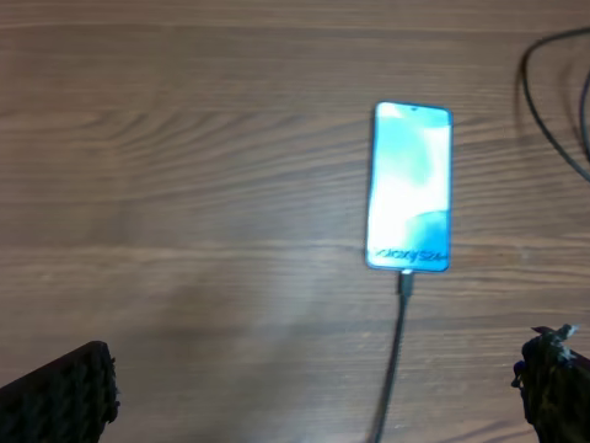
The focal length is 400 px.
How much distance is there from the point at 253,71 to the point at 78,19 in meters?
0.17

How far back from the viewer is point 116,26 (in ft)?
1.24

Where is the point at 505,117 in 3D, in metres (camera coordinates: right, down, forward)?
(0.211, -0.104, 0.392)

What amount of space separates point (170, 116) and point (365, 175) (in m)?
0.19

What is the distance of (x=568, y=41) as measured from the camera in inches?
16.27

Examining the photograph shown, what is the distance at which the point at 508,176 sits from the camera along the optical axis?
38.1cm

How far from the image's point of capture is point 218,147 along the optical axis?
1.198 ft

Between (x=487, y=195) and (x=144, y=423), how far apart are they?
1.189 ft

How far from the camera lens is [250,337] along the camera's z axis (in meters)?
0.34

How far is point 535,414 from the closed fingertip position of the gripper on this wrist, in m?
0.05

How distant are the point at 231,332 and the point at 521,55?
39.9 centimetres

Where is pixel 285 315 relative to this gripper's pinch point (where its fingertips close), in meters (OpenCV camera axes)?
(-0.010, 0.047, 0.249)

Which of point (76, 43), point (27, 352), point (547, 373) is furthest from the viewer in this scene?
point (76, 43)

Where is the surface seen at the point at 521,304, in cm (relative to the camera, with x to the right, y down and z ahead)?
(21.0, 7.7, 36.1)

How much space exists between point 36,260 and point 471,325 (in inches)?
14.96

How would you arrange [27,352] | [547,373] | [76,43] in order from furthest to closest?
[76,43]
[27,352]
[547,373]

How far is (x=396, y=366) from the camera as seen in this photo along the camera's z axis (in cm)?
34.2

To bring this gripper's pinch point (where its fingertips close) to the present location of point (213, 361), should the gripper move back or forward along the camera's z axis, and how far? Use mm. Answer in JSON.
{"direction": "forward", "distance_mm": 238}

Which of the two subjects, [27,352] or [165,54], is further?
[165,54]

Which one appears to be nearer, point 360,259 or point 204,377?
point 204,377

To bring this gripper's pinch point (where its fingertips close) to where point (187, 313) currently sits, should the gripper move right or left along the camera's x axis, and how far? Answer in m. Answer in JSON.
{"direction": "left", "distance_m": 0.092}

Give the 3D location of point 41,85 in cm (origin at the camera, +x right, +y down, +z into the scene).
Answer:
(-22.8, -12.2, 36.3)

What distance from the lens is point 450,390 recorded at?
343mm

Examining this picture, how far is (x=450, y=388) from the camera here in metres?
0.34

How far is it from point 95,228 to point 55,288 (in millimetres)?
58

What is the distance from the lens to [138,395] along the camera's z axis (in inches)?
12.78

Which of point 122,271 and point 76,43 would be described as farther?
point 76,43
